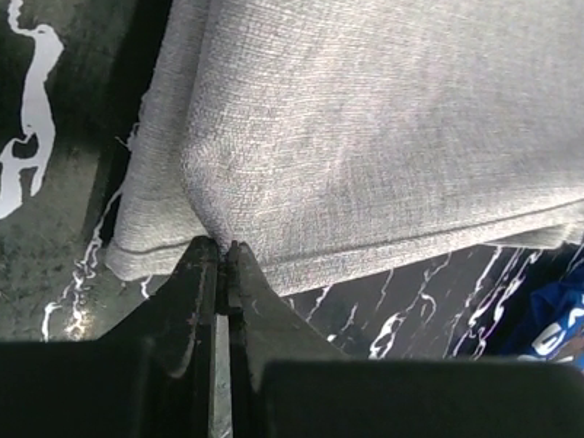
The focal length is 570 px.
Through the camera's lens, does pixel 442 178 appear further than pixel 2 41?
Yes

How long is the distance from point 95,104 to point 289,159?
0.062 meters

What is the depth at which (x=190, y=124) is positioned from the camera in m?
0.149

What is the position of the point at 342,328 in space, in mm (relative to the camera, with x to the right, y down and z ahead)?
(26, 58, 312)

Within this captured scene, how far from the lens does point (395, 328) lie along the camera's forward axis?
1.182ft

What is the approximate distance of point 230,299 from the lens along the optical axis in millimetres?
104

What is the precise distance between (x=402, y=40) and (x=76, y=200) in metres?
0.122

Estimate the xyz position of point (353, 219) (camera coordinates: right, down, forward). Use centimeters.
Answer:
(2.0, 0.0, 19.6)

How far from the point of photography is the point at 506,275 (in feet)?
1.474

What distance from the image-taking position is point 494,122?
24.7 cm

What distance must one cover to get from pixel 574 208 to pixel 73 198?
0.221m

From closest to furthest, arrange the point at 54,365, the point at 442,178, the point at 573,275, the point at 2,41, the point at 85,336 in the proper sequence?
1. the point at 54,365
2. the point at 2,41
3. the point at 85,336
4. the point at 442,178
5. the point at 573,275

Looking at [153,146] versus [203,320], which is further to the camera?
[153,146]

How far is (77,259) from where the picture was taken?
167mm

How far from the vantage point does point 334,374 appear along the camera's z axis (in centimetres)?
3.5

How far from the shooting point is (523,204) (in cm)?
24.1

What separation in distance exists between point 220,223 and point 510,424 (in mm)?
127

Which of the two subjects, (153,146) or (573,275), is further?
(573,275)

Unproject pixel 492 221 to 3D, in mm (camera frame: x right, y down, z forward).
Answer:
(79, 1, 235)

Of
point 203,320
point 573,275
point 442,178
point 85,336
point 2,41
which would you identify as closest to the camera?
point 203,320

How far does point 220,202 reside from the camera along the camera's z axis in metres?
0.158

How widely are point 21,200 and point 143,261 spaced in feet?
0.138
